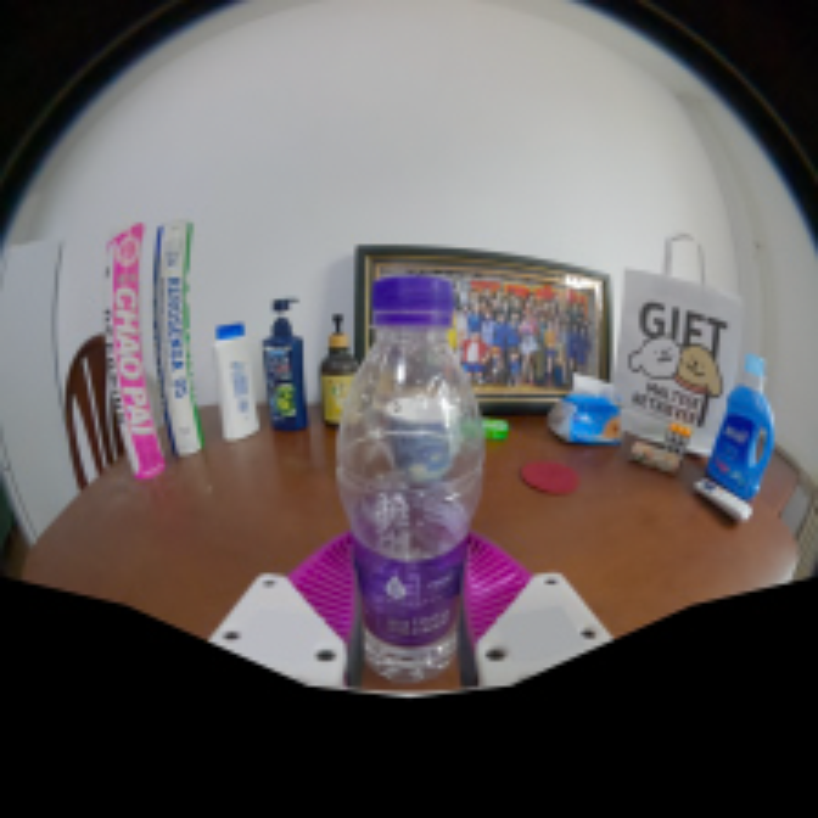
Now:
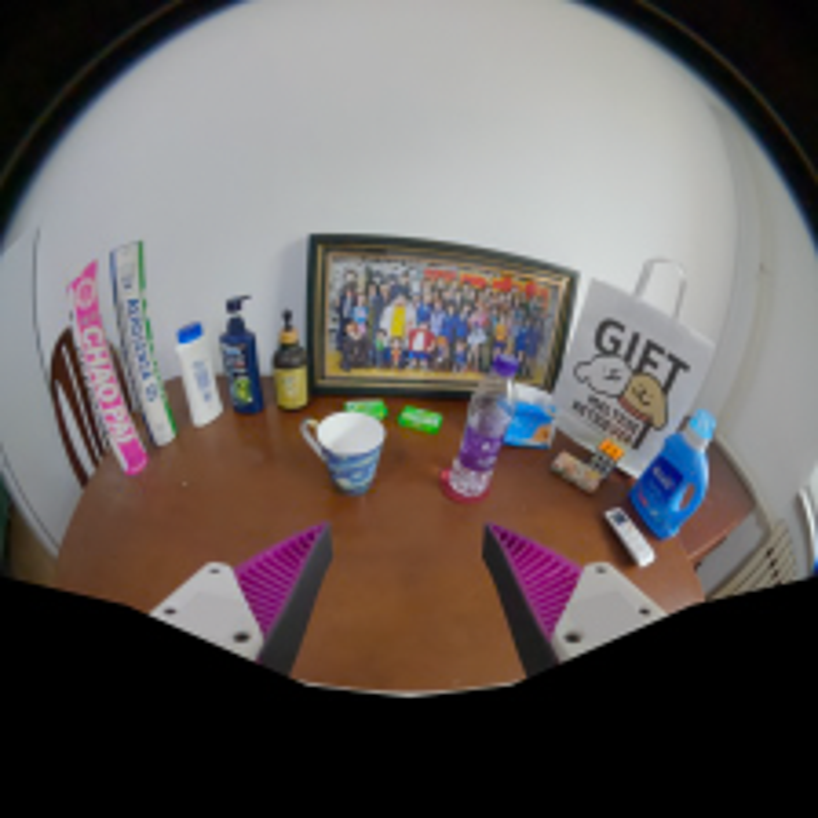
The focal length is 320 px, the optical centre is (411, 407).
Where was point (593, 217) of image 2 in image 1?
[609, 226]
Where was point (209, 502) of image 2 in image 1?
[239, 506]
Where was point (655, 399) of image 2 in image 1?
[707, 368]
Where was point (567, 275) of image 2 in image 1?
[600, 279]
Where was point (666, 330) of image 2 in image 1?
[699, 297]
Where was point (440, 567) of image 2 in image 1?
[552, 557]
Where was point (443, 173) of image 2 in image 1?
[474, 193]
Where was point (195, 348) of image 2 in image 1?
[235, 347]
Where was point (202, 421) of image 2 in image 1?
[235, 435]
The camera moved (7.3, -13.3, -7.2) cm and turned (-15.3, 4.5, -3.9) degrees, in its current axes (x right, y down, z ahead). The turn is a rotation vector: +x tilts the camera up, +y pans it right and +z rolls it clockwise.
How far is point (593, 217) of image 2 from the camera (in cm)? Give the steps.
Same point in image 1: (609, 226)
Lens distortion: too large to triangulate
Estimated depth ≈ 61.3 cm
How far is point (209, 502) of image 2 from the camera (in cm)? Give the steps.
Same point in image 1: (239, 506)
Lens distortion: too large to triangulate
Estimated depth ≈ 41.0 cm
